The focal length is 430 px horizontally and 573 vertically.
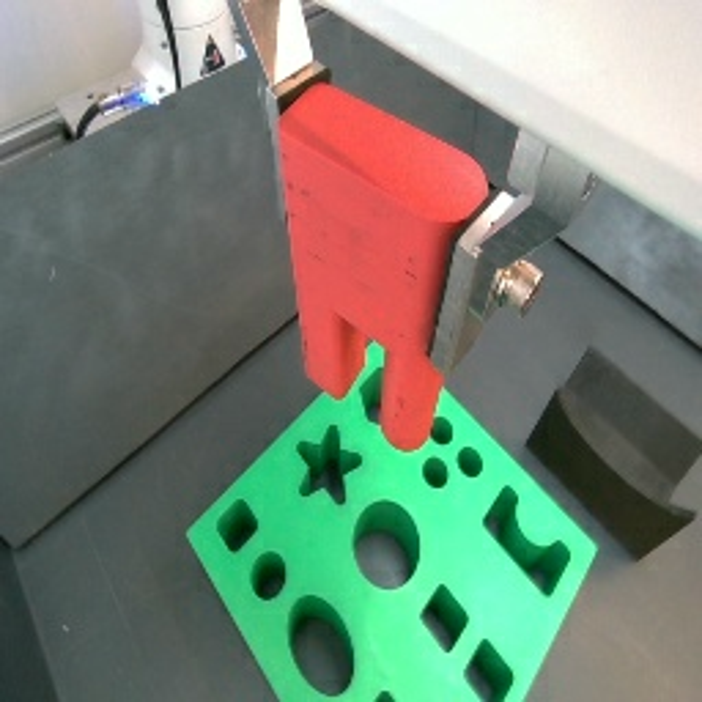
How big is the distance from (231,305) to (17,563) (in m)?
0.257

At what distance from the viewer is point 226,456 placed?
42.4 centimetres

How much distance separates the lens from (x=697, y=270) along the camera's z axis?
47.2cm

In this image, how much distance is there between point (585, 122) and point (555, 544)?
341 millimetres

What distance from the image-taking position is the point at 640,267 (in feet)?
1.704

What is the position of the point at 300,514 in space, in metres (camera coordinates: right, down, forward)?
(-0.034, 0.097, 0.346)

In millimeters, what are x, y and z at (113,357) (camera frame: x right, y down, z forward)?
(-216, 3, 403)

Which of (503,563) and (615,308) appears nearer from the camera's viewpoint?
(503,563)

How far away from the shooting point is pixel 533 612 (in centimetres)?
31.6

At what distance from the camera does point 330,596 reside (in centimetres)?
31.8

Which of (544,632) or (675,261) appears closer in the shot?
(544,632)

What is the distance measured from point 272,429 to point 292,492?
0.095 meters

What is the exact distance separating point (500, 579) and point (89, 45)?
36.02 inches

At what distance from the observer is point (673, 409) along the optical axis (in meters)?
0.462

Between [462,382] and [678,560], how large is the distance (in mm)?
227

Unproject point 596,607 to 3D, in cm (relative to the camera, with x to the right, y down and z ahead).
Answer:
(21.8, 16.4, 36.6)

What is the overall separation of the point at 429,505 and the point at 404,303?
24.2cm

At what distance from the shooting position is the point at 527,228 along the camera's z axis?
0.338ft

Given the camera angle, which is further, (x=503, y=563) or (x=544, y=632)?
(x=503, y=563)

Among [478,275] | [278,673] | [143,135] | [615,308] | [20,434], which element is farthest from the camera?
[615,308]

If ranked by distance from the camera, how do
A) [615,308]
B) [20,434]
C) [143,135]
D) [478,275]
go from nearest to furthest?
[478,275] < [20,434] < [143,135] < [615,308]

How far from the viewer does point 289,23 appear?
0.140m

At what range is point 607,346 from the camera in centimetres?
50.1
